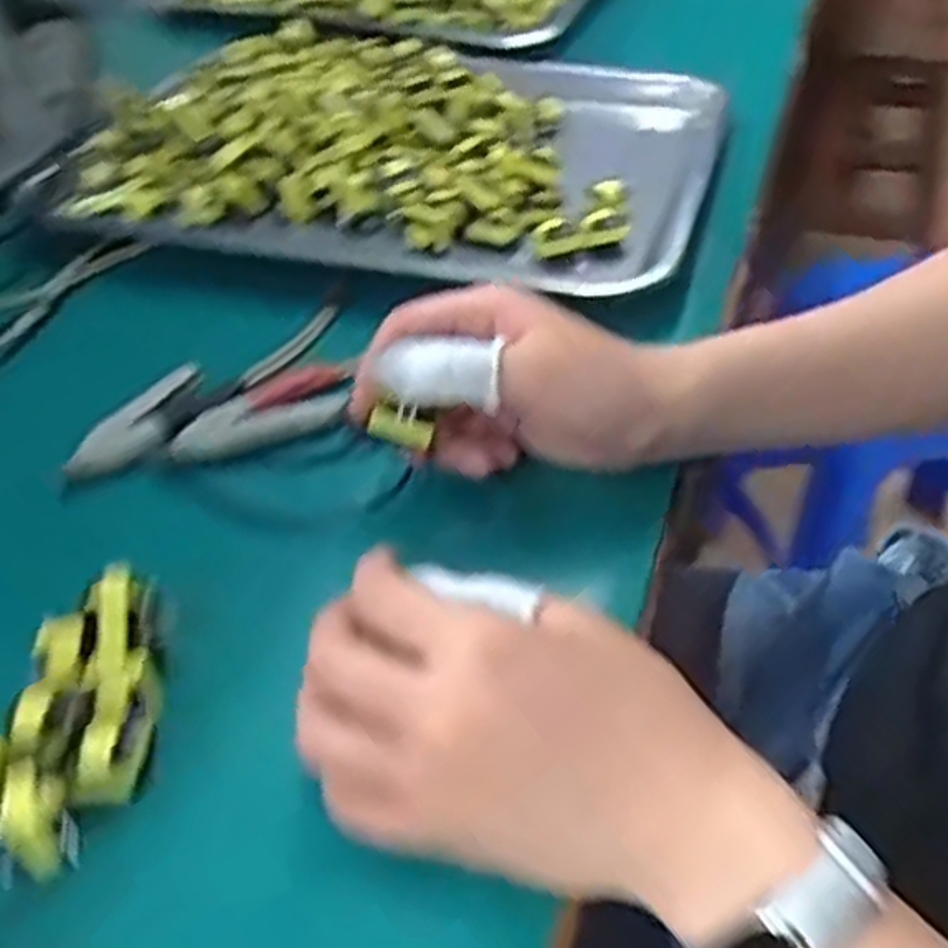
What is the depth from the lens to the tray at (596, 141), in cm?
64.8
